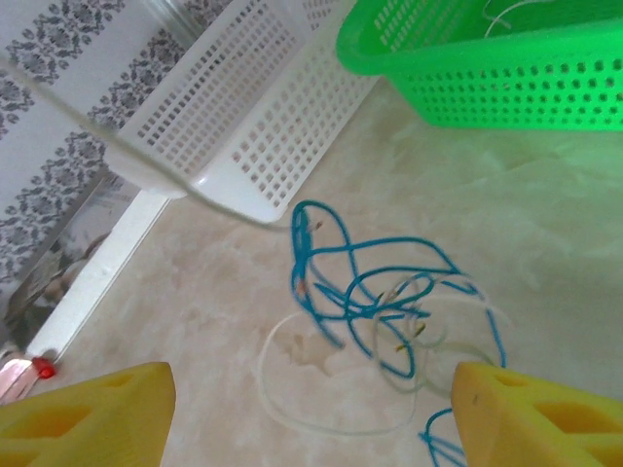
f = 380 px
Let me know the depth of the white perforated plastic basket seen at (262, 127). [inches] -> about 11.6 inches
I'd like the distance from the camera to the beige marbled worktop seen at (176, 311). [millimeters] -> about 380 millimeters
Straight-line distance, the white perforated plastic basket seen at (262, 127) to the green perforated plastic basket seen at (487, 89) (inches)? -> about 6.2 inches
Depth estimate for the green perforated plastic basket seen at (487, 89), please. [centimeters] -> about 23.4 centimeters
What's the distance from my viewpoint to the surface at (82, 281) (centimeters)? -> about 46.0 centimeters
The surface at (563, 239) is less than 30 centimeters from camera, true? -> yes
